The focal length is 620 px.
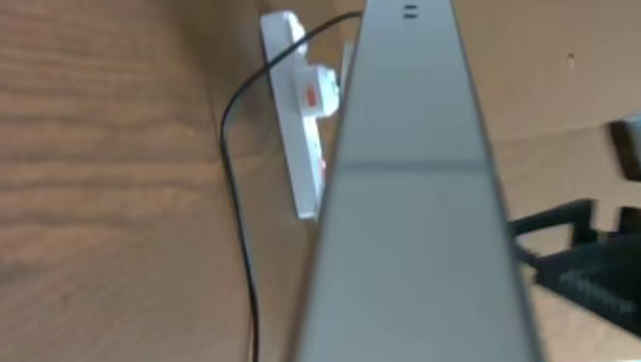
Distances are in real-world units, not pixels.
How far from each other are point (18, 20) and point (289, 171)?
1.200 ft

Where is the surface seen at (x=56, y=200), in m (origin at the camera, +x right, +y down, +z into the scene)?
(-0.116, 0.009, 0.297)

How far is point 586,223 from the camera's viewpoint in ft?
1.320

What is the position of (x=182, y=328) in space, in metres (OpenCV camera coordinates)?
(-0.080, 0.088, 0.387)

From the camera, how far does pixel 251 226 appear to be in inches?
20.61

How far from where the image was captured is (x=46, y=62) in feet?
0.998

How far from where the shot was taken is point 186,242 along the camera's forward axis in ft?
1.341

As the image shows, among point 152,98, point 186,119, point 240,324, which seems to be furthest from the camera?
point 240,324

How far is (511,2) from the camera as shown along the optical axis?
962 mm

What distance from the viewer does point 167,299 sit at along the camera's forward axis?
374 mm

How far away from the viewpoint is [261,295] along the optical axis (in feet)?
1.704

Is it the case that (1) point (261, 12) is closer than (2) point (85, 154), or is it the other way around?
(2) point (85, 154)

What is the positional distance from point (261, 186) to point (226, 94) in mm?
90

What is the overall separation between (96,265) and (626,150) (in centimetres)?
30.1

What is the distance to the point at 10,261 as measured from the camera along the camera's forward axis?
0.864 ft

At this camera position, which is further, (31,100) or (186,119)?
(186,119)

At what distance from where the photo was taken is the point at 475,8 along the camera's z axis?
979 millimetres

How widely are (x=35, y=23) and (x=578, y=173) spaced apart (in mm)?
871

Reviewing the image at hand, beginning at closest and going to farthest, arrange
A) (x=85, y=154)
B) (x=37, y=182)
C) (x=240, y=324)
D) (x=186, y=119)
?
(x=37, y=182) → (x=85, y=154) → (x=186, y=119) → (x=240, y=324)

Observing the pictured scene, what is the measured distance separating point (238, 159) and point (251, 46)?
13.3cm

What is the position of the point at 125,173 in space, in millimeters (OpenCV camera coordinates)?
(-103, -4, 353)

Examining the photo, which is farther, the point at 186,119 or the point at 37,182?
the point at 186,119

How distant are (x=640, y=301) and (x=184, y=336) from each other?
0.862 feet
